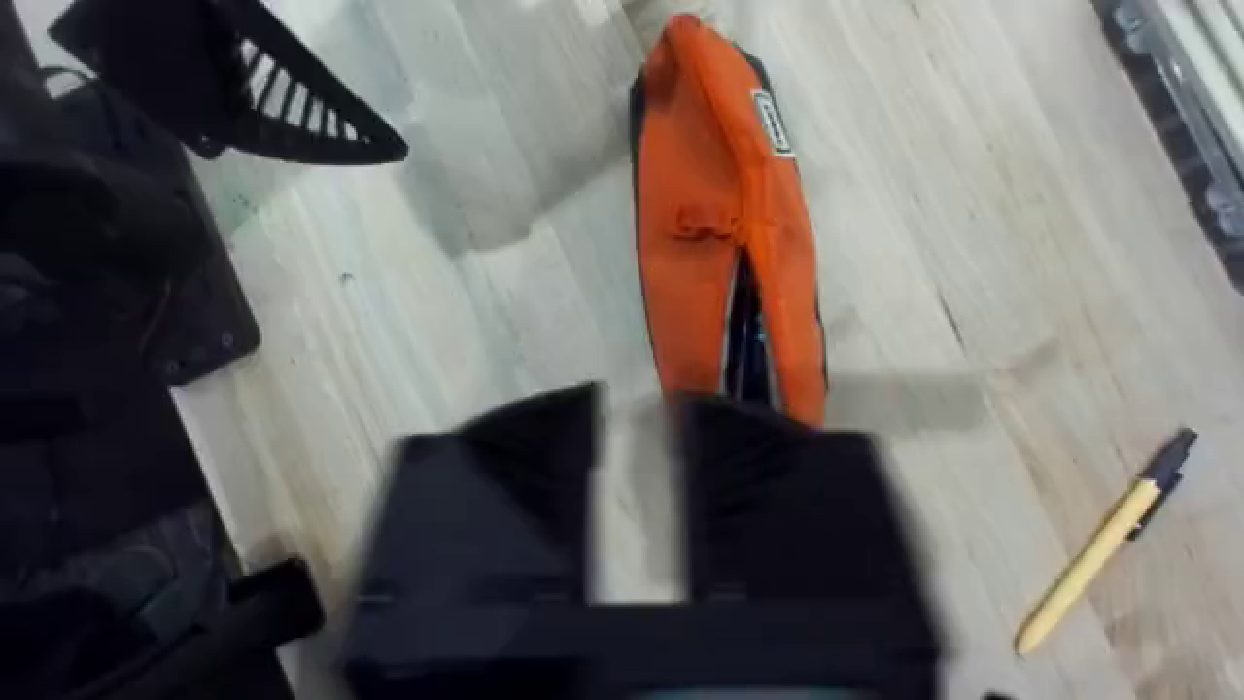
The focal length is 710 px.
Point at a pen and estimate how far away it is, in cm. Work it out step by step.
Pixel: (1105, 541)
Edge pixels: (1023, 653), (1195, 430)
Span in the image = √((1195 - 1023)² + (653 - 430)²) = 282 px
True span ≈ 14.9 cm
Distance = focal length · true span / span in the image = 710 · 14.9 / 282 = 37.5 cm
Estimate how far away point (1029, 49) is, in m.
0.394
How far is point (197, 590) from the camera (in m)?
1.338
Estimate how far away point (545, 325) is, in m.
0.425
